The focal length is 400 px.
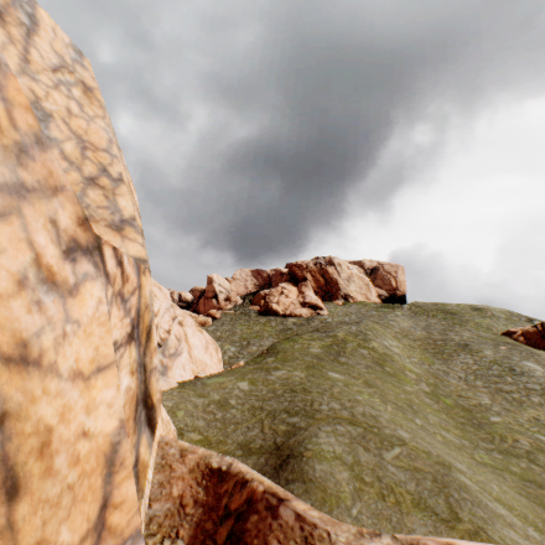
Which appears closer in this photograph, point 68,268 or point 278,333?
point 68,268

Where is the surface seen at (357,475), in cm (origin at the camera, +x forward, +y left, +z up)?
(1478, -294, -715)

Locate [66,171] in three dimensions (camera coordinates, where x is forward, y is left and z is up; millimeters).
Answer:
(6663, 3658, 1792)

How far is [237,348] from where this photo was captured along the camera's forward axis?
181 ft

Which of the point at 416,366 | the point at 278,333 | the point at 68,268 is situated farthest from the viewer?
the point at 278,333

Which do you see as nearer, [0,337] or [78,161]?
[0,337]

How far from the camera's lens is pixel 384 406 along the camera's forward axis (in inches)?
916

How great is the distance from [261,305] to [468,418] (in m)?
50.9

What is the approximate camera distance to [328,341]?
38517 millimetres

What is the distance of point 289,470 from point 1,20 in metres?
15.3

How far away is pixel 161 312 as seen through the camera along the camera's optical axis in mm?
24867

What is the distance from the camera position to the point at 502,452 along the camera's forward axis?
23346 mm

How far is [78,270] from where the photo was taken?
4.62 m

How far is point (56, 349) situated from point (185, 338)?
25.8 meters

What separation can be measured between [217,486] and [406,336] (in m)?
48.4

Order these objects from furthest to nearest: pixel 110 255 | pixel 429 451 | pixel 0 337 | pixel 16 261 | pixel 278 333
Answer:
pixel 278 333
pixel 429 451
pixel 110 255
pixel 16 261
pixel 0 337

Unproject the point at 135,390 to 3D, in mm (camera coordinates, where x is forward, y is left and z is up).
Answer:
(6885, 2415, -2048)

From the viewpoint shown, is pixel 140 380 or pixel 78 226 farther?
pixel 140 380

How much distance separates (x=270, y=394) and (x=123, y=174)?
1762 cm

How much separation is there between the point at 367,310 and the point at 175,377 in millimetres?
53662

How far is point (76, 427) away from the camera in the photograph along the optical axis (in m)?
4.29

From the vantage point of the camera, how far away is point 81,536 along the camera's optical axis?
4.21m

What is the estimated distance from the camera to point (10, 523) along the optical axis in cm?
326
